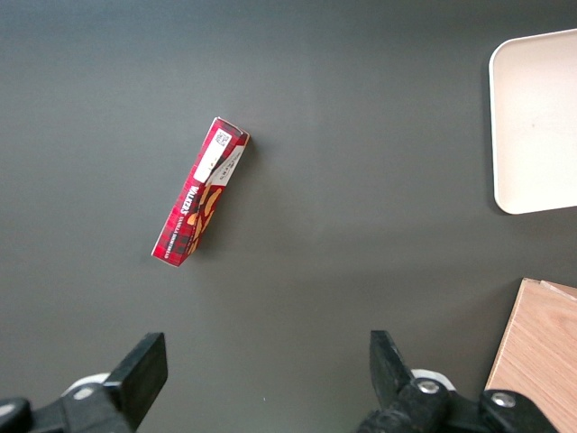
Question: What's the camera's distance to pixel (190, 50), in mm? Tell me briefly.
Answer: It's about 523mm away.

Question: What's the camera's distance to pixel (170, 63), in mm? Tell me briefly.
Answer: It's about 526mm away.

Question: What's the camera's distance to pixel (259, 396), in mm? Tell me briefly.
Answer: It's about 621mm away.

